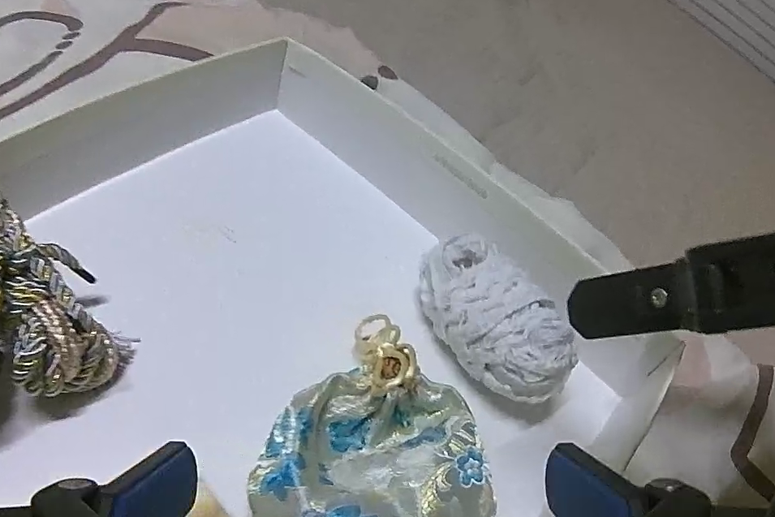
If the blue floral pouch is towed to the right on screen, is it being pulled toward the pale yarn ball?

yes

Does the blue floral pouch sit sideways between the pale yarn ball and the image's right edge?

no

